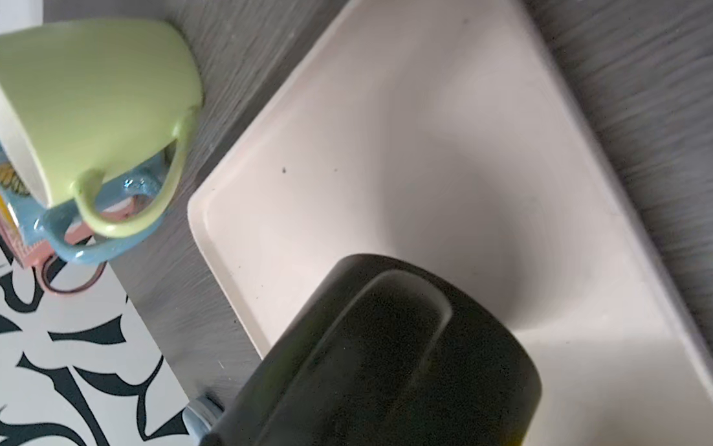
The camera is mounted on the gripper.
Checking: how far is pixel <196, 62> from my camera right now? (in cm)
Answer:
25.0 centimeters
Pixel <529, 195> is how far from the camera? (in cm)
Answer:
15.4 centimeters
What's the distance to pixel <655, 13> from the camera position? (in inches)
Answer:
4.7 inches
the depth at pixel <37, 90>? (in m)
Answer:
0.178 meters
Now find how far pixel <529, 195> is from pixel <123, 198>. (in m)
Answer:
0.269 meters
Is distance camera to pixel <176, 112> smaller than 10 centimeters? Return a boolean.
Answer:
False
